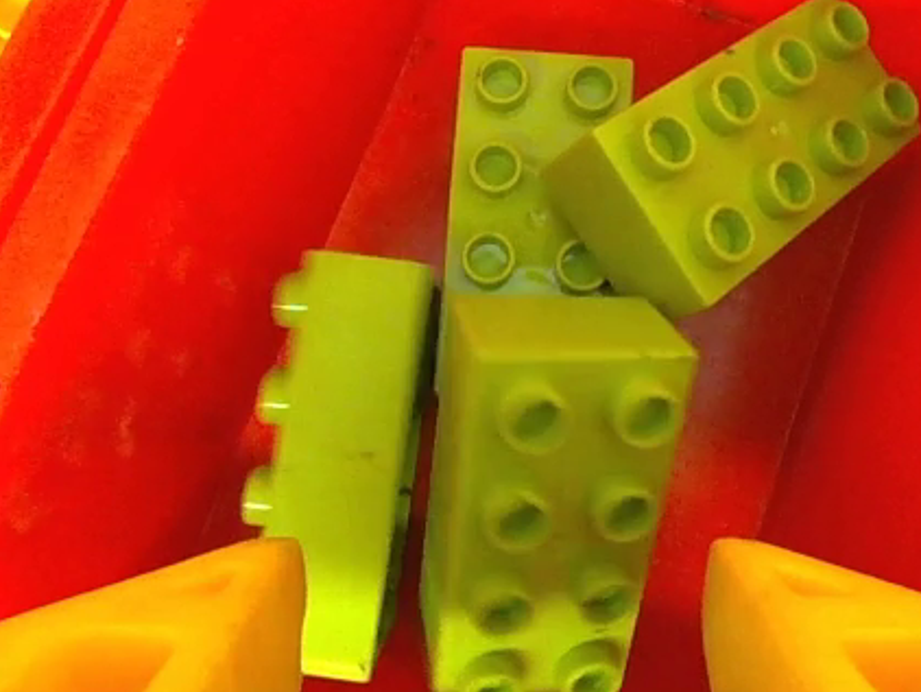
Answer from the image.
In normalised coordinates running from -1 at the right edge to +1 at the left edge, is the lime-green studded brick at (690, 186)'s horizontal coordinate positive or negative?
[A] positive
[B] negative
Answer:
B
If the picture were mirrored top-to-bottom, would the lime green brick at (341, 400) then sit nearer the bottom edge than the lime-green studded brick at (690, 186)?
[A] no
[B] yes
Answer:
A
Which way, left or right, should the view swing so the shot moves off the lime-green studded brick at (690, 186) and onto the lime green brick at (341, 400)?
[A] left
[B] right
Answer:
A
